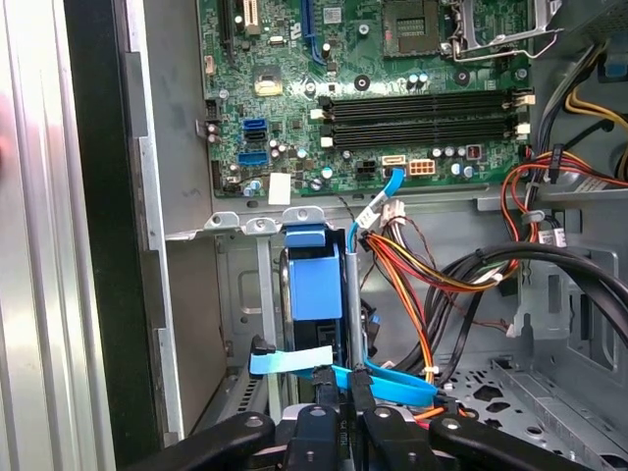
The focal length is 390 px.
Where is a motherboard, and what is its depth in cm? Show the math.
Location: (332, 93)
Edges: (205, 98), (532, 98)
Size in pixels = 532 − 205 = 327 px
Physical size ≈ 24.3 cm
Depth = focal length × physical size ÷ size in pixels = 390 × 24.3 ÷ 327 = 29.0 cm
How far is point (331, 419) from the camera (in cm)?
10.7
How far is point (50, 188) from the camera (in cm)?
33.0
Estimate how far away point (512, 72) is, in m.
0.293
